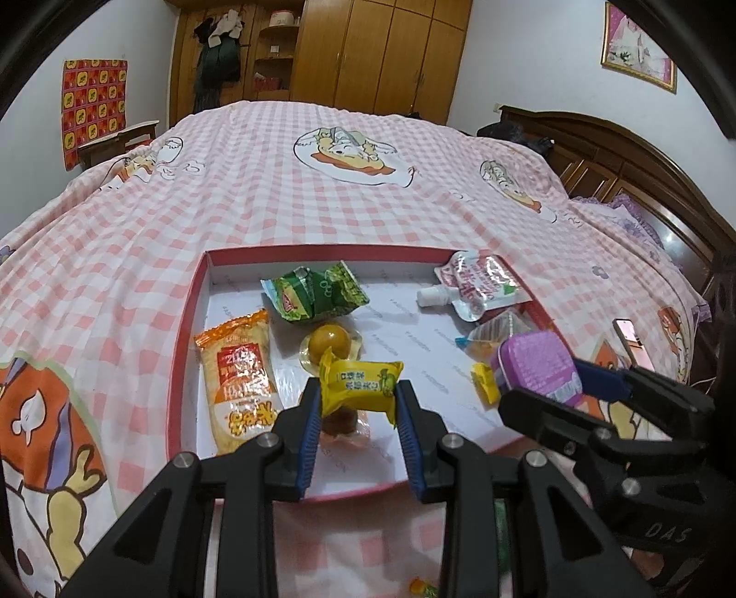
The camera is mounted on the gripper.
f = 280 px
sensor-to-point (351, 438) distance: 0.14 meters
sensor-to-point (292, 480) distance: 0.07 meters
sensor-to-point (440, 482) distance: 0.06 meters
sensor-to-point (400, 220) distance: 0.36 meters
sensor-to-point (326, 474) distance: 0.13 meters
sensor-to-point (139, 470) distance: 0.10 meters
